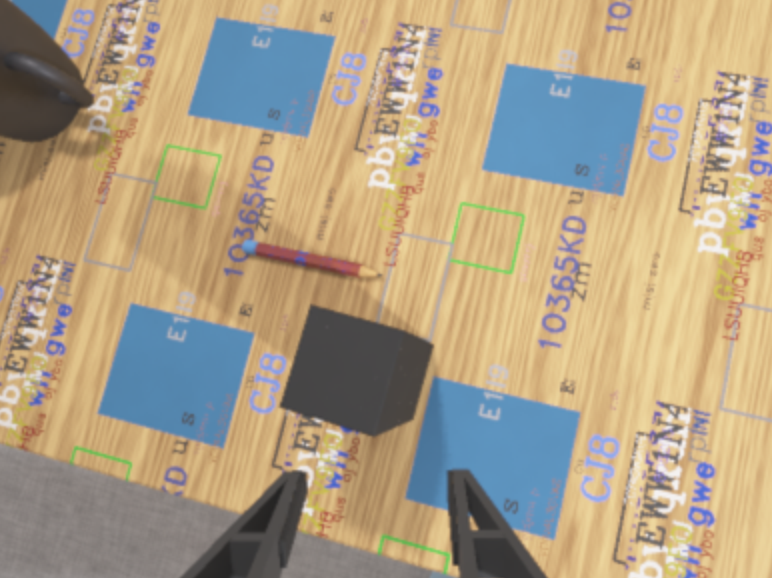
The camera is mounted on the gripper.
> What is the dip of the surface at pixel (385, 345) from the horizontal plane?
0°
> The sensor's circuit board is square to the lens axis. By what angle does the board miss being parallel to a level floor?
14°
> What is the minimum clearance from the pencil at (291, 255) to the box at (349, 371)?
0.028 meters
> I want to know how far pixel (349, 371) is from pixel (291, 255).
0.137 meters
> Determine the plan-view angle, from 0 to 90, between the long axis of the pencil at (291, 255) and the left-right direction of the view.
14°
